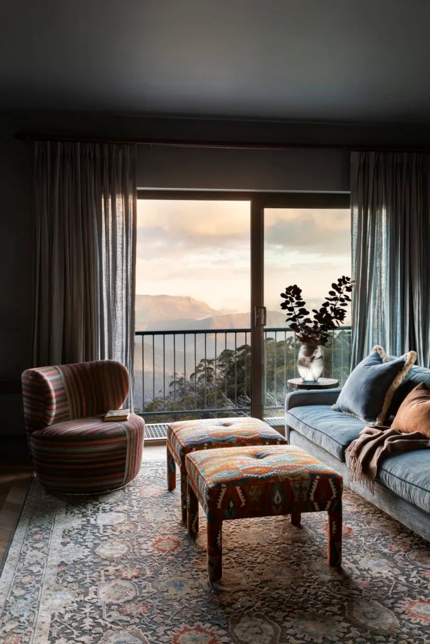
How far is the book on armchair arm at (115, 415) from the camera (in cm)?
397.1
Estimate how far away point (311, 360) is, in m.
4.836
